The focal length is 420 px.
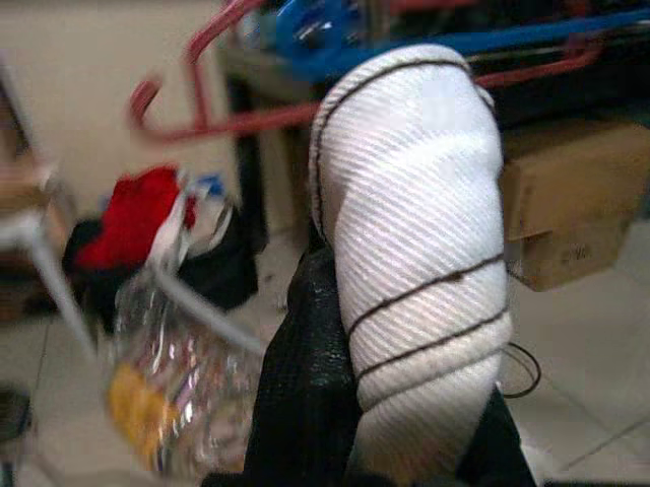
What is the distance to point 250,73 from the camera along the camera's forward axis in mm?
899

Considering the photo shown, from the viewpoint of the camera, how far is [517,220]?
106.9 cm

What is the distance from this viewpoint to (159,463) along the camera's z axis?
2.596 feet

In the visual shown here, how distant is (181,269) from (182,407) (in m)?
0.39

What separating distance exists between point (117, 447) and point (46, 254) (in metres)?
0.46

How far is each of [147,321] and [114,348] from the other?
0.11 m

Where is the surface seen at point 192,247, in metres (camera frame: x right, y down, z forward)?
(-0.369, 0.010, 1.116)

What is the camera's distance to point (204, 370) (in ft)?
2.84

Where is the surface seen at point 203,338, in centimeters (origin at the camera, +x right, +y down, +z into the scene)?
(-27.0, 20.3, 88.7)

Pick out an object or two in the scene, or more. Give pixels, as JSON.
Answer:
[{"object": "white cloth", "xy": [415, 254]}]

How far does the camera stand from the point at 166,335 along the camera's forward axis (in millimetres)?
895

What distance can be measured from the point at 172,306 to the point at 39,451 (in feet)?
1.39

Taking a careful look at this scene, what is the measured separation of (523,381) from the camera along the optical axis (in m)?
0.98

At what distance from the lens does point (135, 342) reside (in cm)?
91.2

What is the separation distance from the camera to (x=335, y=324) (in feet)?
0.20
